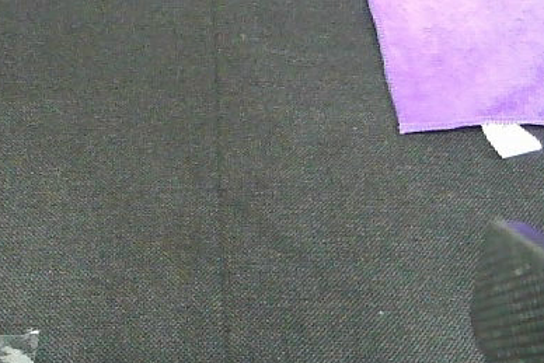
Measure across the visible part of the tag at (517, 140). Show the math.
True size ~ 2.9 cm
Edge pixels: (488, 140), (539, 140)
Size in the image = 539 - 488 = 51 px
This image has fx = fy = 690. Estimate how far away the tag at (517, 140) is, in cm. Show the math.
Depth = focal length * true size / size in the image = 690 * 2.9 / 51 = 39.2 cm
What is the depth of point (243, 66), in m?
0.44
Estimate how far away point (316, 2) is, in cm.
47.3
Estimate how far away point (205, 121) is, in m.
0.41
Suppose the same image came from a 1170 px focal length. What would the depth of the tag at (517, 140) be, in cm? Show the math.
Depth = focal length * true size / size in the image = 1170 * 2.9 / 51 = 66.5 cm
